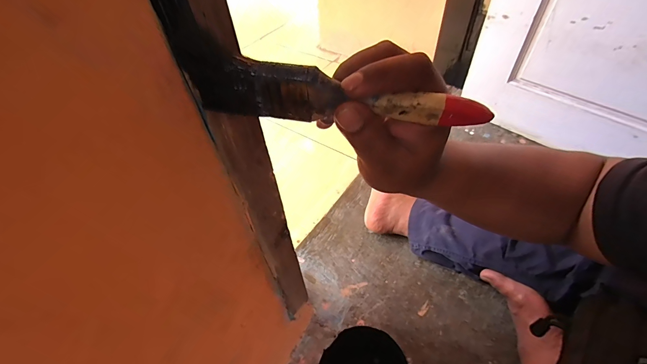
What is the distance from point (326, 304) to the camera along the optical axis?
0.578 metres

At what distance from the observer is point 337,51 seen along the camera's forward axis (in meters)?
1.190

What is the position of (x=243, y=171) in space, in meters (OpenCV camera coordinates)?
(-0.062, -0.008, 0.241)

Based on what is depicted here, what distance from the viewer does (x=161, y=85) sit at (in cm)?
15.9

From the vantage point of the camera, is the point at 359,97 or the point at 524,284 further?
the point at 524,284

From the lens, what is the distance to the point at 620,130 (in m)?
0.641

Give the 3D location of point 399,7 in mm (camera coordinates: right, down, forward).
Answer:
(245, -558, 995)

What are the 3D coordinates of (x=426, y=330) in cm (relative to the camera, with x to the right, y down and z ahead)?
(17.9, 25.7, 53.7)

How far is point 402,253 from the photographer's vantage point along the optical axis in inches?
24.92

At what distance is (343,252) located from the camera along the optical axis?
643 mm

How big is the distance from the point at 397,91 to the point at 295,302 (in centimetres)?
37.5

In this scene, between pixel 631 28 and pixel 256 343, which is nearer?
pixel 256 343

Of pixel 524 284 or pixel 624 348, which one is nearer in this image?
pixel 624 348

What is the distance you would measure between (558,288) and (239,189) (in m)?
0.500

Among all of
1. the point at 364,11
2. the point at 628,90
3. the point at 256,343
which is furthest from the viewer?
the point at 364,11

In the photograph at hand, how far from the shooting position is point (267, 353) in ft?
1.439

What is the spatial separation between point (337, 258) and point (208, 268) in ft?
1.357

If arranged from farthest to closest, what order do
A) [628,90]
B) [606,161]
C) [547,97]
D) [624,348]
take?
[547,97]
[628,90]
[606,161]
[624,348]

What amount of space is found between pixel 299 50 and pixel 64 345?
48.58 inches

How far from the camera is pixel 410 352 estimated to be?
517mm

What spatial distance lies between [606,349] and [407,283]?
366mm

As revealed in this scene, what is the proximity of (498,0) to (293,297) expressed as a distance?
0.722 m

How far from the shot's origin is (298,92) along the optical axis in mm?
180
